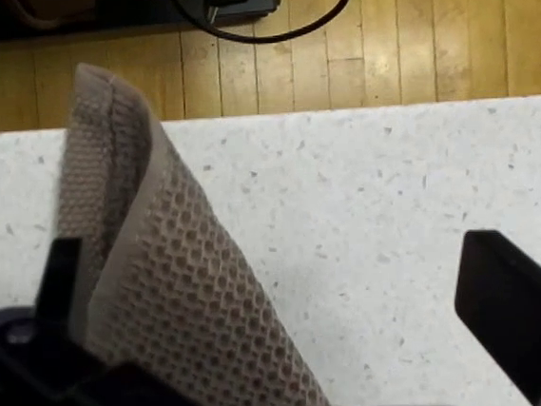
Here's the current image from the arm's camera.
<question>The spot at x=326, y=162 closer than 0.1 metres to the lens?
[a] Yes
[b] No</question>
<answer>b</answer>
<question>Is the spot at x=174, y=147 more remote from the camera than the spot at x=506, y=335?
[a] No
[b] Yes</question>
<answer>b</answer>
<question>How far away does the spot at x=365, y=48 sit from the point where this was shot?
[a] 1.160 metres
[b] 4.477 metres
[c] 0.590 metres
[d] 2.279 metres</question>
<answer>a</answer>
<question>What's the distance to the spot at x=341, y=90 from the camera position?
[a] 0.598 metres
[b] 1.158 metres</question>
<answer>b</answer>
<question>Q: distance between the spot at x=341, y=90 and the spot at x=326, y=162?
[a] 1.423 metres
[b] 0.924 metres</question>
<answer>b</answer>
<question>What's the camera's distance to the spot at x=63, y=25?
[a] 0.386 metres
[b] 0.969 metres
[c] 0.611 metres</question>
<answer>b</answer>
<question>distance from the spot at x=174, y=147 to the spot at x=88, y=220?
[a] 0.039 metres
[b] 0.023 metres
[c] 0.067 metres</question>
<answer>a</answer>
